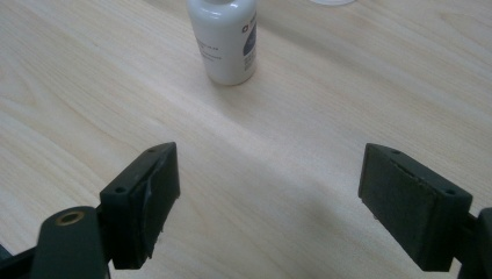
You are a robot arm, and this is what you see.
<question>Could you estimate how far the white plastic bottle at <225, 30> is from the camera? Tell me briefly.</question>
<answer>Maybe 107 millimeters.</answer>
